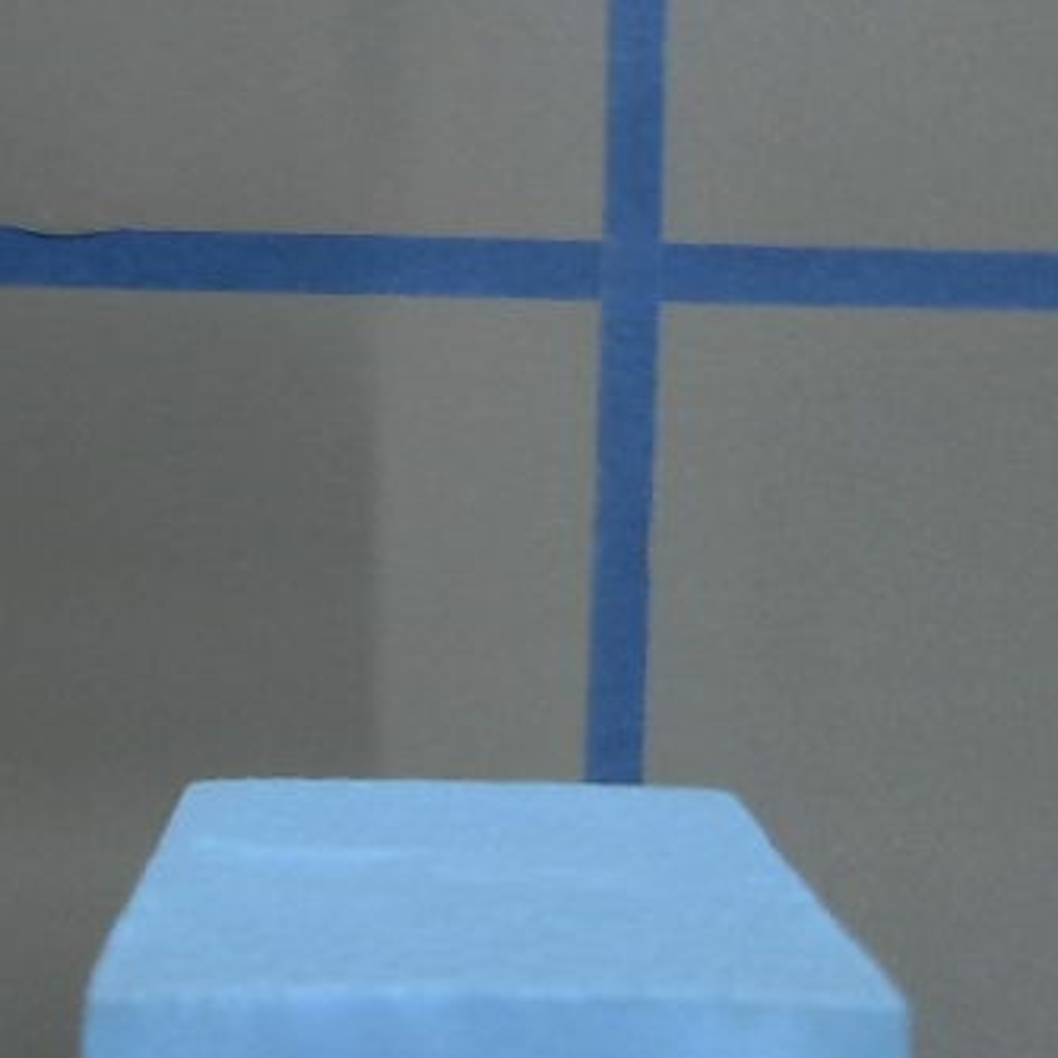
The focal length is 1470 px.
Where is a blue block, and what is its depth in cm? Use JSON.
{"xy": [372, 993], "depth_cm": 11.2}
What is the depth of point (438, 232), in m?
0.241
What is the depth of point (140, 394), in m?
0.241
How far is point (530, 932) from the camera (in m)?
0.123
